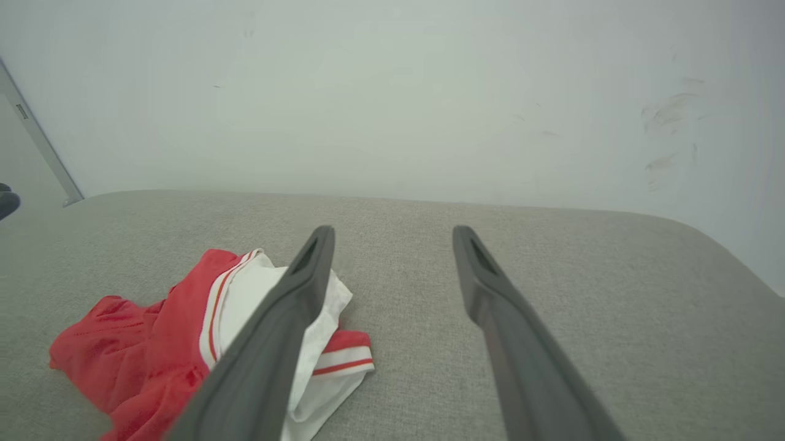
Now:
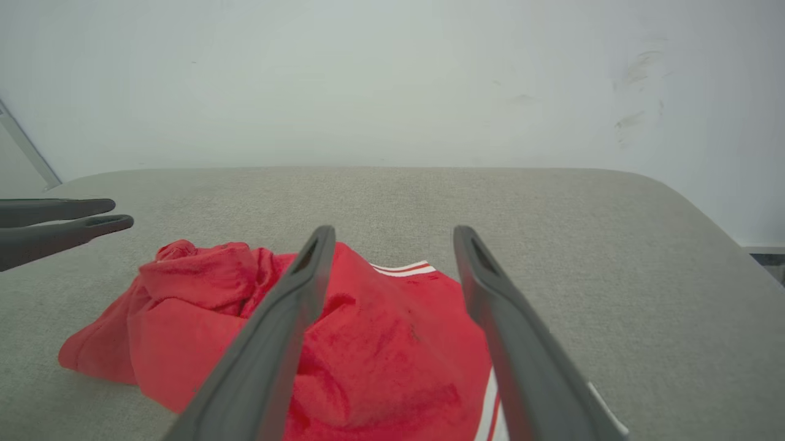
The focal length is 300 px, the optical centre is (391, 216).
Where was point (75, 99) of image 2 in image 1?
[103, 117]
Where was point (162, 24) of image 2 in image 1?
[193, 51]
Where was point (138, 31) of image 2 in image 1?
[170, 56]
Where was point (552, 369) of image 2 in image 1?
on the gripper
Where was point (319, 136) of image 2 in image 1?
[339, 164]
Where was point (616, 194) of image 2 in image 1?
[653, 243]
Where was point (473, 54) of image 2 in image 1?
[500, 91]
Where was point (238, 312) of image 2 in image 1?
hidden
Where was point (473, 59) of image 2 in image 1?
[500, 96]
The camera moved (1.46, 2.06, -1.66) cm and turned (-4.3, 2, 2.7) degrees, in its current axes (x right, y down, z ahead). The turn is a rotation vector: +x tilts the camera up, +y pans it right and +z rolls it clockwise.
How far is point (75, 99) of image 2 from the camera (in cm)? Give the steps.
Same point in image 1: (103, 117)
Lens distortion: too large to triangulate
Depth by eye ~ 66.8 cm
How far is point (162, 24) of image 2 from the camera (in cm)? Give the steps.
Same point in image 1: (193, 51)
Lens distortion: too large to triangulate
Depth by eye ~ 55.1 cm
